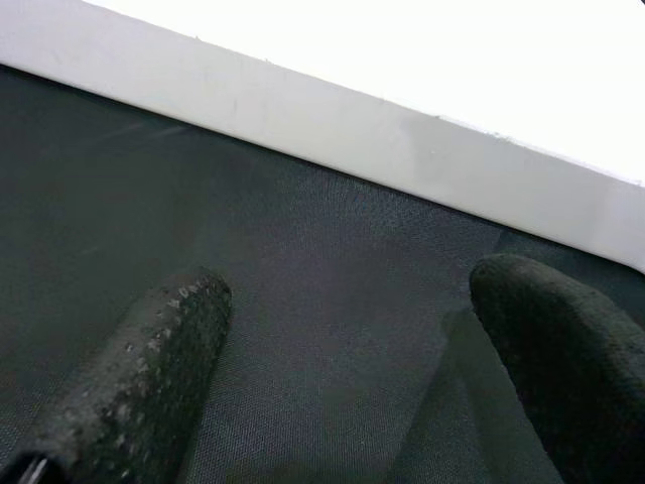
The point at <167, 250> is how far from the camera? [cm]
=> 11.5 centimeters from the camera.
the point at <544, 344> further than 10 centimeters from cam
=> No
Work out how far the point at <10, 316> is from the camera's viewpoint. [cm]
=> It's about 9.9 centimeters away.
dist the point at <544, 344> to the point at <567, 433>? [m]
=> Just about 0.015 meters.
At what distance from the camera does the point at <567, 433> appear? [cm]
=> It's roughly 6.6 centimeters from the lens.
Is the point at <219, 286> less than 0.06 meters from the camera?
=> No
